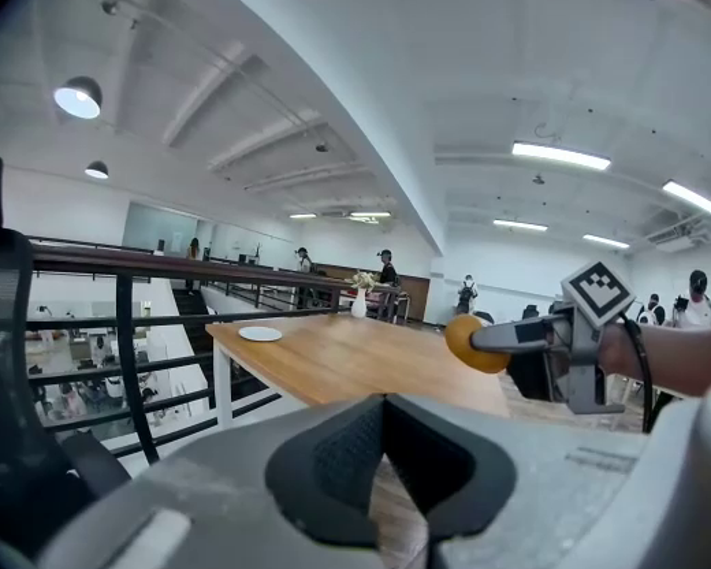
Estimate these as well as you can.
- From this vantage point, how far off is pixel (406, 311)? Measure in cm.
- 610 cm
- distance from camera to pixel (424, 293)? Measure in cm.
- 594 cm
- How far does pixel (468, 194) lie from the point of view of this shot? Measure in cm.
- 426 cm
- what's the real distance pixel (245, 318) to pixel (196, 233)
Measure in cm.
- 662 cm
- Find the real distance, not the image one, between pixel (468, 194) and pixel (510, 266). Measure in cm.
- 237 cm
- How far is pixel (424, 293) located from pixel (406, 311)? Measure in cm.
- 77 cm
